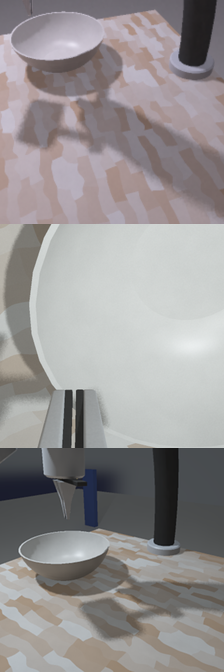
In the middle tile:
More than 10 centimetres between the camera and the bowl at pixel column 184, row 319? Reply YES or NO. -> YES
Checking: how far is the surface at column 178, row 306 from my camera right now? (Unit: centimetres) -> 27.1 centimetres
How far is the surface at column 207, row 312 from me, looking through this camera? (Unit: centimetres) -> 27.5 centimetres
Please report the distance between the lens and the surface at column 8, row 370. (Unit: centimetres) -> 29.3 centimetres
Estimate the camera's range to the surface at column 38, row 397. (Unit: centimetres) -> 30.8 centimetres
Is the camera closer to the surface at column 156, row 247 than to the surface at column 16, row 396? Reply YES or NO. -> YES
